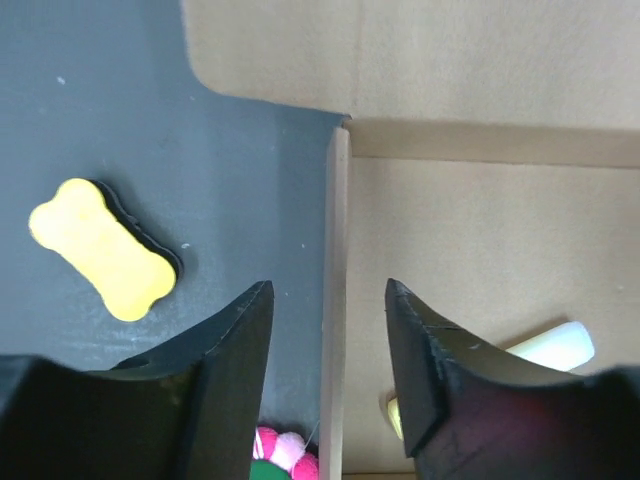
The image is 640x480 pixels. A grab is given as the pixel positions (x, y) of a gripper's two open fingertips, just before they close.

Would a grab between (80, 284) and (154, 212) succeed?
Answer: Yes

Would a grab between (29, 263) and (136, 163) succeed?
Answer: Yes

